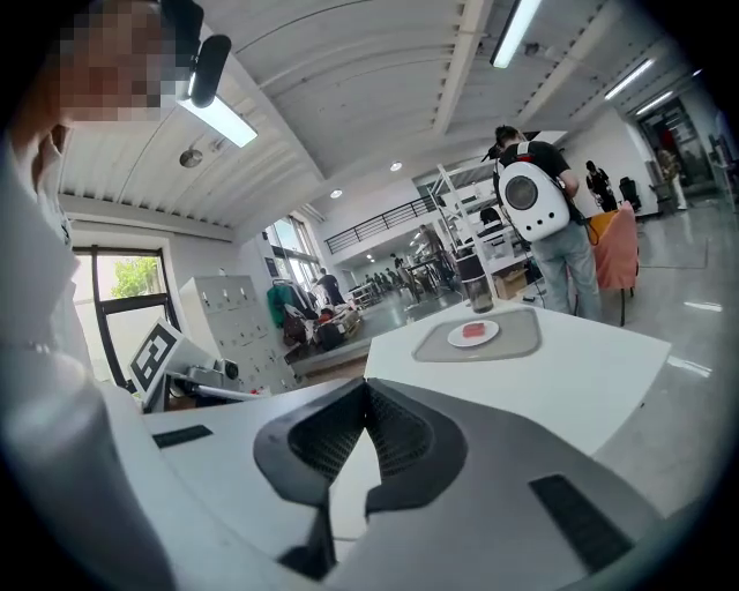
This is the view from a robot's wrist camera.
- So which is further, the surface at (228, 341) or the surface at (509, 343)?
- the surface at (228, 341)
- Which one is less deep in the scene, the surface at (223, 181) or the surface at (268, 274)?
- the surface at (223, 181)
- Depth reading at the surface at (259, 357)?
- 6.1 feet
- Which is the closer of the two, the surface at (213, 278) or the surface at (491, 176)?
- the surface at (213, 278)
